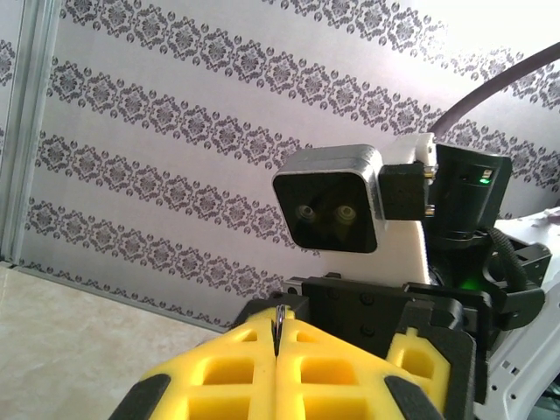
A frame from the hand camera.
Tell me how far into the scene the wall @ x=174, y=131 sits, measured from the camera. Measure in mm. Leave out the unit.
635
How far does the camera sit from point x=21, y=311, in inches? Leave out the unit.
20.4
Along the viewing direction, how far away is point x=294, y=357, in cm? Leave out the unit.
7.1
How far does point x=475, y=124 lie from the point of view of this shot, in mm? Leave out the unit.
631
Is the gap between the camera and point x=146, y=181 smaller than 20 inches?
No.
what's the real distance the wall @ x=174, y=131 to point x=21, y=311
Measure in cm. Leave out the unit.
38.0
